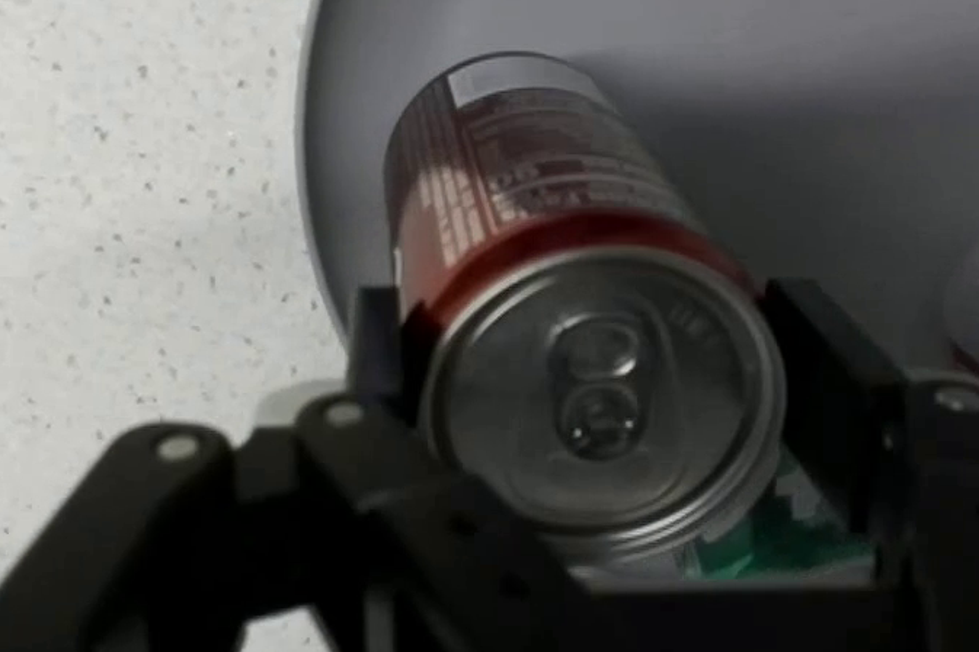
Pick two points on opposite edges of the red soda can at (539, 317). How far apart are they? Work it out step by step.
Physical span ≈ 4.4 cm
Edges: (424, 367), (714, 243)
Apparent span = √((714 − 424)² + (367 − 243)²) = 315 px
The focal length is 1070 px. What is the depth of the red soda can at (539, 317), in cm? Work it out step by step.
Depth = focal length × physical span ÷ apparent span = 1070 × 4.4 ÷ 315 = 14.9 cm
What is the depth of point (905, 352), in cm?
28.1
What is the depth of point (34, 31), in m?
0.265
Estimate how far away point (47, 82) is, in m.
0.270
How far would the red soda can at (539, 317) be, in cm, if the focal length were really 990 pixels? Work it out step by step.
Depth = focal length × physical span ÷ apparent span = 990 × 4.4 ÷ 315 = 13.8 cm
